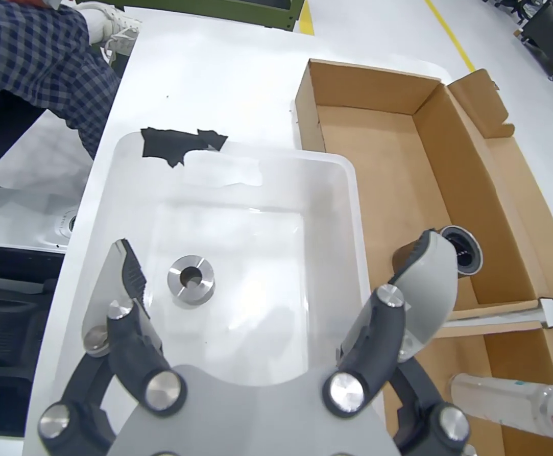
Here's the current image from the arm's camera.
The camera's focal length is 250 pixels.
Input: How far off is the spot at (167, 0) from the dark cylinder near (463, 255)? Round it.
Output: 96 centimetres
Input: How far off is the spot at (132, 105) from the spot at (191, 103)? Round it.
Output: 8 centimetres
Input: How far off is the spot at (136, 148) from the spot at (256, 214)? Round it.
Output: 14 centimetres
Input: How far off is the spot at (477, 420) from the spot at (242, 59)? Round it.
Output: 57 centimetres
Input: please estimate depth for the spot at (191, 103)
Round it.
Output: Roughly 33 centimetres from the viewpoint.
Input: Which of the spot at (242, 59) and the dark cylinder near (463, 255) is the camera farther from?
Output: The more distant is the spot at (242, 59).
